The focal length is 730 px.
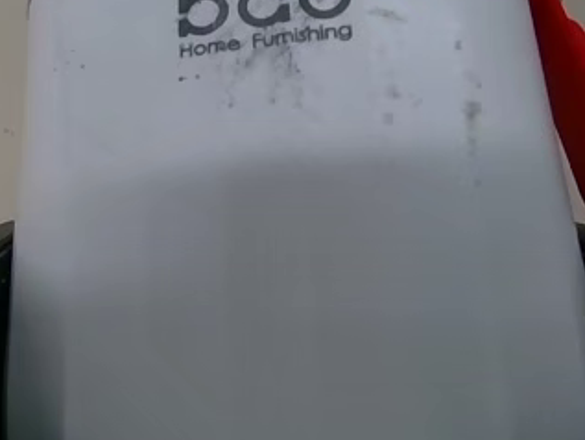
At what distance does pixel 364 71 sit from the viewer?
77mm

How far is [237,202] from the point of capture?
0.239 feet

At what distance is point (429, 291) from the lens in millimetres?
69

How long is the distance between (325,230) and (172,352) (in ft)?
0.062

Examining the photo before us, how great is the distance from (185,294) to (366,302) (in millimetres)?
17

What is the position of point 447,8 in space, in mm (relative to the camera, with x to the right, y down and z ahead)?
(16, -23, 79)

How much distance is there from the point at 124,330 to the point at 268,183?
20 millimetres

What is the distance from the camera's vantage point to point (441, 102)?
0.249 ft

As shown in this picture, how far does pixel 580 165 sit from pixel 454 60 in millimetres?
27

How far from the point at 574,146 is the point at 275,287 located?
47mm

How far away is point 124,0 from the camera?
83mm

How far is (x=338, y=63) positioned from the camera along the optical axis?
77mm

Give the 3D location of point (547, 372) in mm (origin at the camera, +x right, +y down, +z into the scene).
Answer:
(23, 14, 69)

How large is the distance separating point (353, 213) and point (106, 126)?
0.028 meters

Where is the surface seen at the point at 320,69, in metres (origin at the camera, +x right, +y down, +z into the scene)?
(0.003, -0.016, 0.077)

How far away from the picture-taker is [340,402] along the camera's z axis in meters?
0.067

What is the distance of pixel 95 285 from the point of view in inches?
2.77

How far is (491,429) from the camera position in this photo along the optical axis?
0.067m
